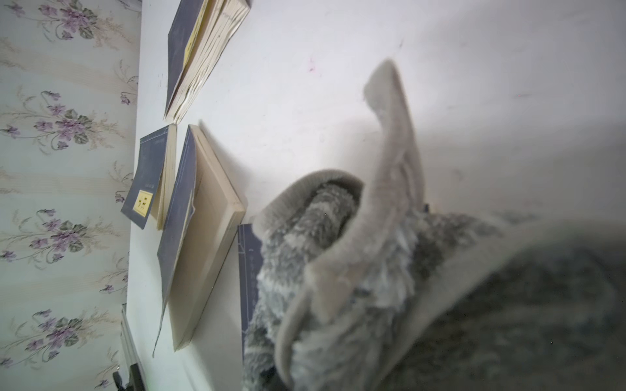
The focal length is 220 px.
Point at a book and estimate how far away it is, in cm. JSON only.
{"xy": [146, 201], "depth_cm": 29.9}
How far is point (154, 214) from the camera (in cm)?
29.6
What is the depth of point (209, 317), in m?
0.190
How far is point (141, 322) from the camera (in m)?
0.402
